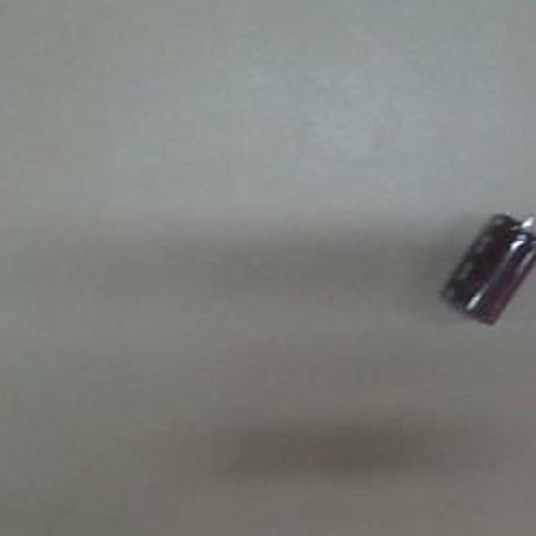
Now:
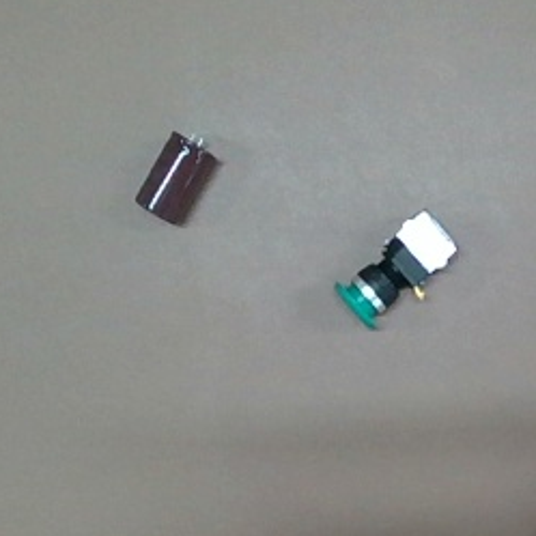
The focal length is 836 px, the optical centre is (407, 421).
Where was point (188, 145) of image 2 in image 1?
[523, 233]
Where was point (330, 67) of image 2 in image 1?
out of view
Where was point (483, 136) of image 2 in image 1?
out of view
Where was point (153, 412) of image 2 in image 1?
[437, 532]
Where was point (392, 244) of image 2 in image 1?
out of view
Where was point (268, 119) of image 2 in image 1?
out of view
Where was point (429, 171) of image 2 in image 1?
out of view
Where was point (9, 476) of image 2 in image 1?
out of view
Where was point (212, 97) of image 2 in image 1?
out of view
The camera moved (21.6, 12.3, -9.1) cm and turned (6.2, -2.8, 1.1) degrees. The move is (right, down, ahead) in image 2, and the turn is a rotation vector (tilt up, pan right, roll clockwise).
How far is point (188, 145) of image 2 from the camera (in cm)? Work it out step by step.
In image 1: (523, 233)
Lens distortion: small
With the camera's turn undone = (523, 233) rotated by (-6.2, 2.8, -1.1) degrees = (560, 323)
Shift in x = 560 - 188 = 372 px
Pixels from centre = 560 - 407 = 153 px
Depth = (focal length * move right - pixels from centre * move ahead) / shift = (836 * 21.6 - 153 * (-9.1)) / 372 = (18057.6 - (-1392.3)) / 372 = 19449.9 / 372 = 52.3 cm
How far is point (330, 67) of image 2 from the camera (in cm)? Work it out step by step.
In image 1: out of view, so can't triangulate
Depth by eye ≈ 53.3 cm
